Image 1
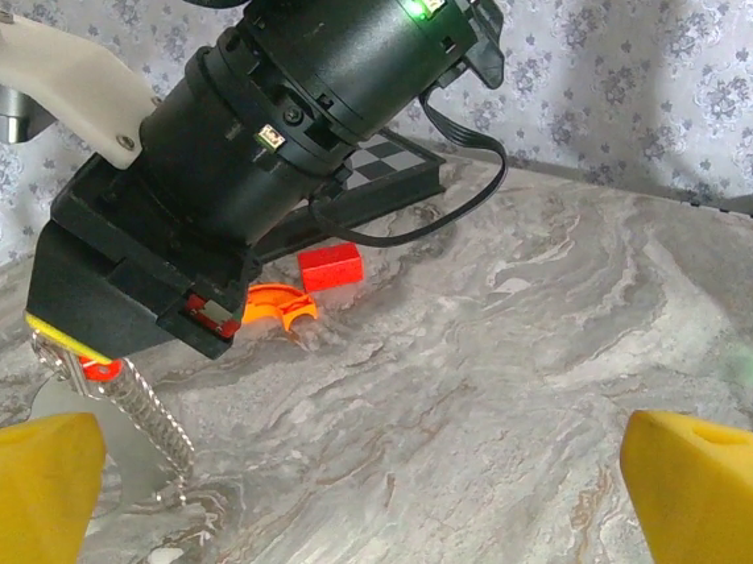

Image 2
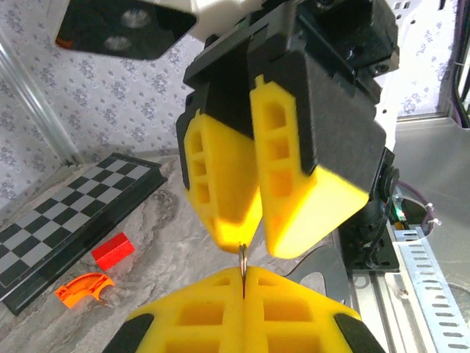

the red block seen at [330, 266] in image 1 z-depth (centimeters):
50.3
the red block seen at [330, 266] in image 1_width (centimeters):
4.1
